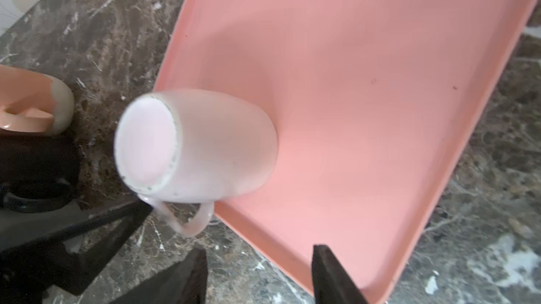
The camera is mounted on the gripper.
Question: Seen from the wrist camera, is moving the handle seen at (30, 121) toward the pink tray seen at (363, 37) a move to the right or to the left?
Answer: right

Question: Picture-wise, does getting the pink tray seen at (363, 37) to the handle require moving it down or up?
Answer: down

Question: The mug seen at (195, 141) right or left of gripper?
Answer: left

